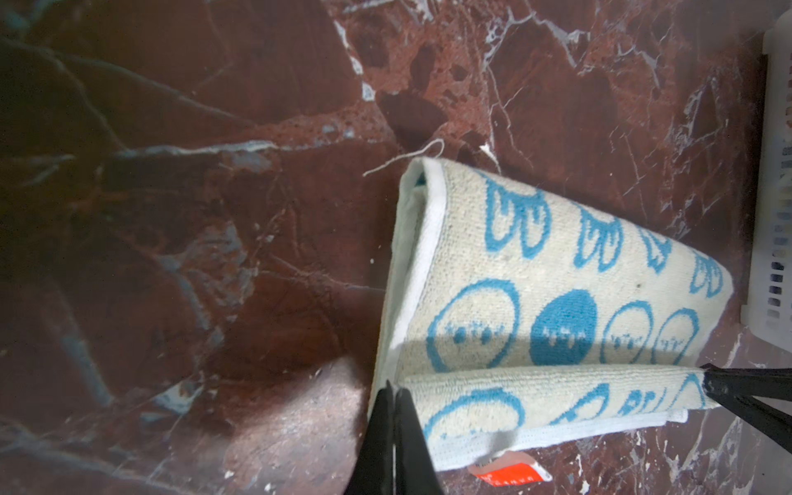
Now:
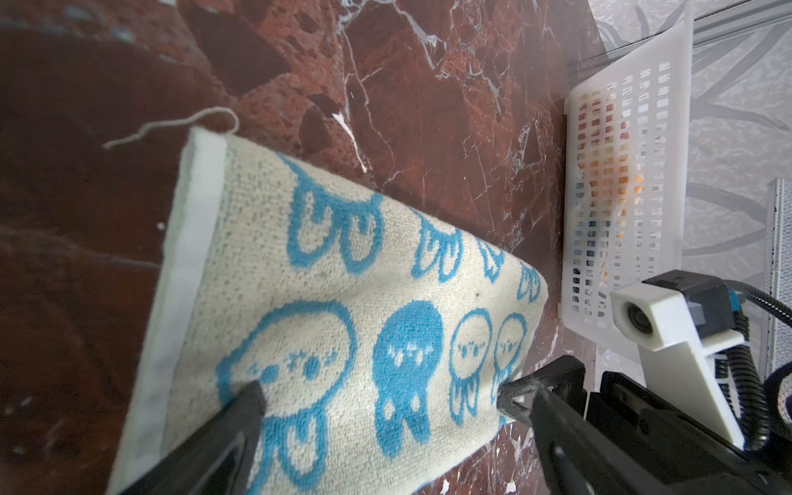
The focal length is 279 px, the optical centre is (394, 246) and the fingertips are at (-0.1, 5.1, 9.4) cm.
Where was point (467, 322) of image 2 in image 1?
[624, 313]
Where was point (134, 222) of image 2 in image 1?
[358, 260]
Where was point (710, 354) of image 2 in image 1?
out of view
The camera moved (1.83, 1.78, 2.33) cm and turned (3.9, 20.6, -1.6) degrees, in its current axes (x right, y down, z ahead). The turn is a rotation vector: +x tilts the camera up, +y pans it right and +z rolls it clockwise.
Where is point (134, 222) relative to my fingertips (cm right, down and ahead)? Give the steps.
In image 1: (358, 260)
Lens distortion: small
Without the rotation = (358, 260) rotated by (-3.9, -20.6, 1.6) degrees = (245, 280)
Parallax in x = 245 − 134 = 111 px
Pixels from centre = 245 − 394 = -149 px
Depth = (focal length × move right − pixels from centre × move ahead) / parallax = (279 × 1.83 − (-149) × 2.33) / 111 = (510.57 − (-347.17)) / 111 = 857.74 / 111 = 7.7 cm
Right of the camera = (x − centre x) × depth / focal length = (134 − 394) × 7.7 / 279 = -7.2 cm
Down from the camera = (y − centre y) × depth / focal length = (222 − 246) × 7.7 / 279 = -0.7 cm
Offset = (right, down, depth) − fingertips = (-7.2, -0.7, 7.7) − (-0.1, 5.1, 9.4) = (-7.1, -5.8, -1.7) cm
Would closing now pinch that exact spot? no
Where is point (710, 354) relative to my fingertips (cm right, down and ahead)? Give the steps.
In image 1: out of view, so can't triangulate
Depth ≈ 15.5 cm
Right of the camera ≈ 17.6 cm
Down from the camera ≈ 5.6 cm
Offset = (right, down, depth) − fingertips = (17.6, 5.6, 15.5) − (-0.1, 5.1, 9.4) = (17.7, 0.5, 6.1) cm
Would closing now pinch that exact spot? no
